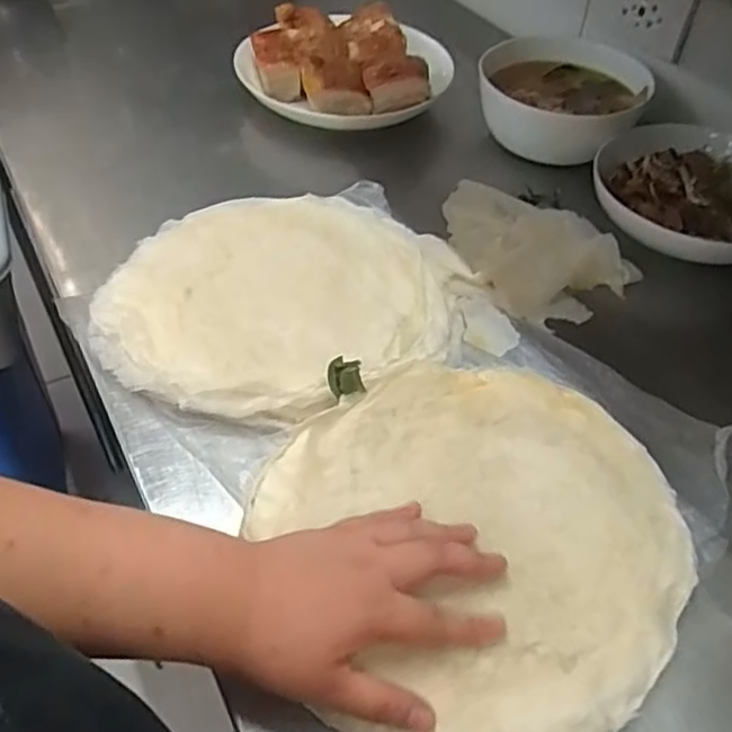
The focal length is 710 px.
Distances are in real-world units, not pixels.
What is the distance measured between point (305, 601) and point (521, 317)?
1.134 feet

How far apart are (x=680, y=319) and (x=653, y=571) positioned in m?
0.34

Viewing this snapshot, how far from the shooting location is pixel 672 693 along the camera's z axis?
408 mm

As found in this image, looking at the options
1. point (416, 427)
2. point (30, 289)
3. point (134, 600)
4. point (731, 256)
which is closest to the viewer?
point (134, 600)

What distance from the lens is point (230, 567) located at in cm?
36.0

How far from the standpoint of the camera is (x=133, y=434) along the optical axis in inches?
20.61

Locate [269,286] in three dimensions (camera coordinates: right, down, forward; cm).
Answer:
(-8.3, -6.8, 61.3)

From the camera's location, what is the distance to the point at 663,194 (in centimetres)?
68.3

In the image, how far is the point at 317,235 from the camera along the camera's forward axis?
66.1cm

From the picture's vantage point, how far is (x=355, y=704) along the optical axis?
14.06 inches

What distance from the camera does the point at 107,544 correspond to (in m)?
0.34

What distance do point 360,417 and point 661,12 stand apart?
1.975 feet

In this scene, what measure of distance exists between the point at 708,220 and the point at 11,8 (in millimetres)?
1037

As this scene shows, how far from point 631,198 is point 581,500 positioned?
36.0cm

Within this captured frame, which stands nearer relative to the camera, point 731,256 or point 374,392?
point 374,392

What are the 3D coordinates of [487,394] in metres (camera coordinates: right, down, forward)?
(0.088, 0.021, 0.519)

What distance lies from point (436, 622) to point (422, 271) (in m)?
0.33

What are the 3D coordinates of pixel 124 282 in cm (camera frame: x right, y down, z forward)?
(-20.4, -7.1, 60.3)

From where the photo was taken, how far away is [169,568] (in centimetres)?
34.7

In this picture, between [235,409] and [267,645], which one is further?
[235,409]

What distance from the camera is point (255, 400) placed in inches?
20.50

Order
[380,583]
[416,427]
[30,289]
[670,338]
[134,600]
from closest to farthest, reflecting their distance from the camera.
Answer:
[134,600], [380,583], [416,427], [670,338], [30,289]

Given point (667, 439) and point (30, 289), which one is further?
point (30, 289)
